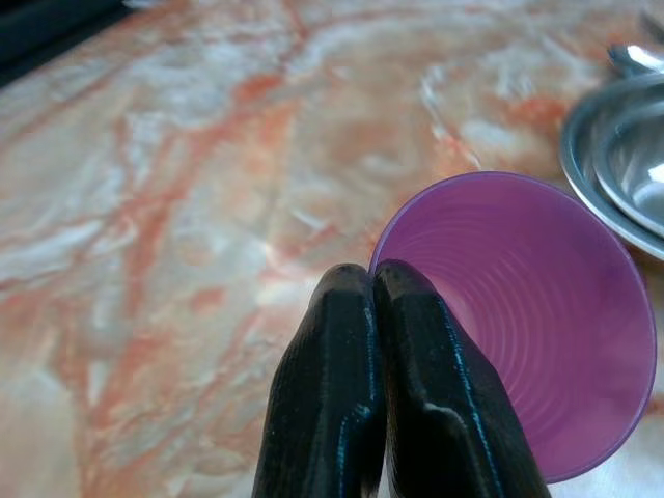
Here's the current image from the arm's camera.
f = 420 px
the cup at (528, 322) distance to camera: 144 mm
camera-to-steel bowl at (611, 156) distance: 238 mm
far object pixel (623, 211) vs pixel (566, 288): pixel (623, 211)
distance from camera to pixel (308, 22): 516 mm
